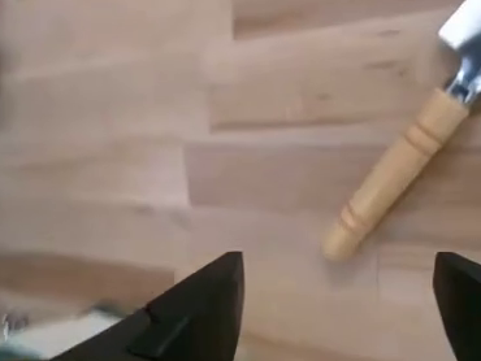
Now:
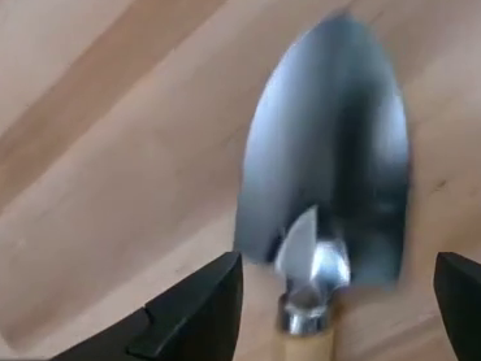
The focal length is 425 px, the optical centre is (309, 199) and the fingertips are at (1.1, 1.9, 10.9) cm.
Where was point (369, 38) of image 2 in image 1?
out of view
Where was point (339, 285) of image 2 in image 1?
out of view
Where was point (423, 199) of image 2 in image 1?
out of view
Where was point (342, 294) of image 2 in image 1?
out of view
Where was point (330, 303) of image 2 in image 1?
[477, 97]
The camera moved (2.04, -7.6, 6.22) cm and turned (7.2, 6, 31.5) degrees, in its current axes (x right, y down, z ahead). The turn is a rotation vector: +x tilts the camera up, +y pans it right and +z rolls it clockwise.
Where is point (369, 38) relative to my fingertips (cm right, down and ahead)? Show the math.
Same point in image 1: out of view, so can't triangulate
Depth ≈ 10.6 cm
Right of the camera = (x - centre x) * depth / focal length = (369 - 309) * 10.6 / 425 = 1.5 cm
Down from the camera = (y - centre y) * depth / focal length = (38 - 199) * 10.6 / 425 = -4.0 cm
From the fingertips = (right, down, depth) - fingertips = (1.5, -4.0, 10.6) - (1.1, 1.9, 10.9) = (0.4, -5.9, -0.3) cm
Between the fingers? no
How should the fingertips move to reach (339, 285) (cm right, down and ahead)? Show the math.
Same point in image 1: out of view, so can't triangulate
Depth ≈ 11.7 cm
Right of the camera = (x - centre x) * depth / focal length = (339 - 309) * 11.7 / 425 = 0.8 cm
Down from the camera = (y - centre y) * depth / focal length = (285 - 199) * 11.7 / 425 = 2.4 cm
From the fingertips = (right, down, depth) - fingertips = (0.8, 2.4, 11.7) - (1.1, 1.9, 10.9) = (-0.3, 0.5, 0.8) cm
Between the fingers? maybe
